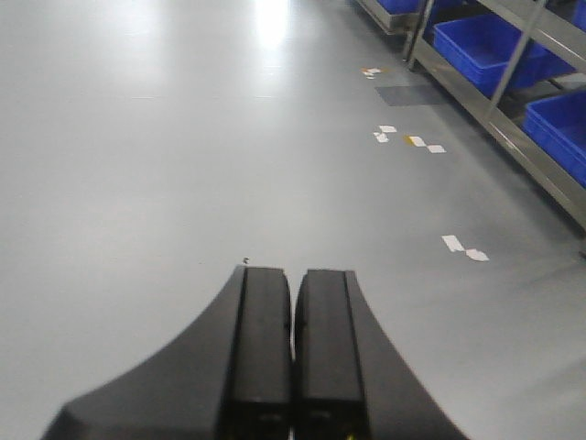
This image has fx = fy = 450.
The camera is separated from the surface at x=564, y=100 by 1.73 meters.
The surface at x=544, y=193 has a depth from the camera of 1.81 meters.
In camera coordinates, the surface at x=69, y=83 has a depth of 1.83 meters.
Of the surface at x=29, y=308 and the surface at x=100, y=56, the camera is farther from the surface at x=100, y=56.
In camera coordinates, the surface at x=294, y=34 has a depth of 2.49 meters.
